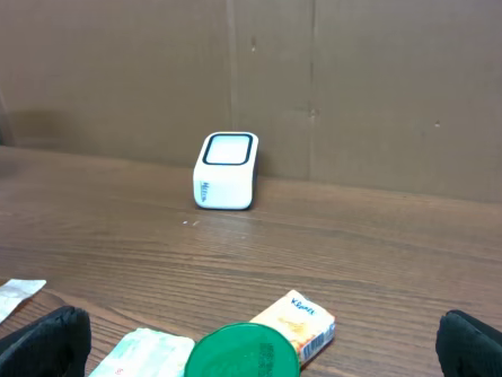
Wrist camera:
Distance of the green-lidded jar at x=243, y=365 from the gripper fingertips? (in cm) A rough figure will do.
13
